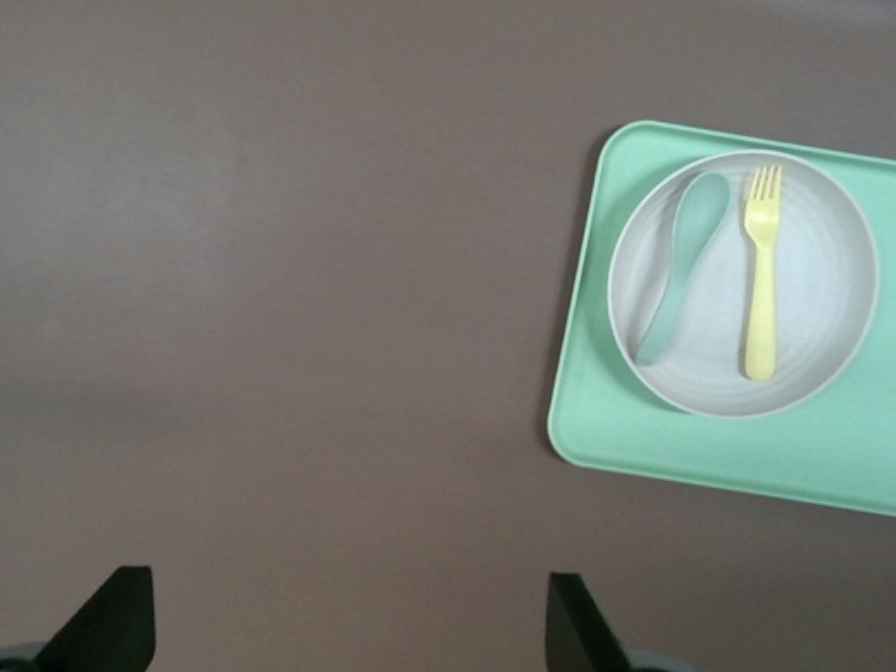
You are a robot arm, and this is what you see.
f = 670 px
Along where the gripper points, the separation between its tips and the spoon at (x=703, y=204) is three hundred forty-one millimetres.
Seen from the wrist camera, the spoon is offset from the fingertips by two hundred thirty-nine millimetres right.
